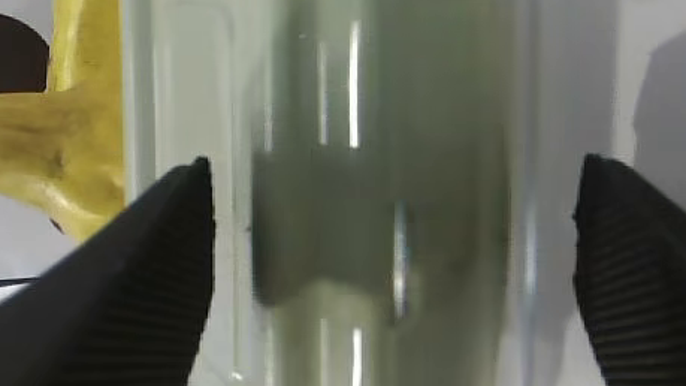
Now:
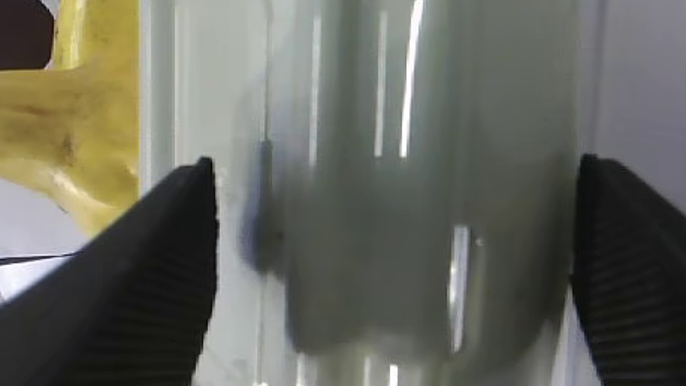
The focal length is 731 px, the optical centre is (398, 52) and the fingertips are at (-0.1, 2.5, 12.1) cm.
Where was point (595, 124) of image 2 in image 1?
[536, 121]
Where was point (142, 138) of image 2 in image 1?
[127, 150]
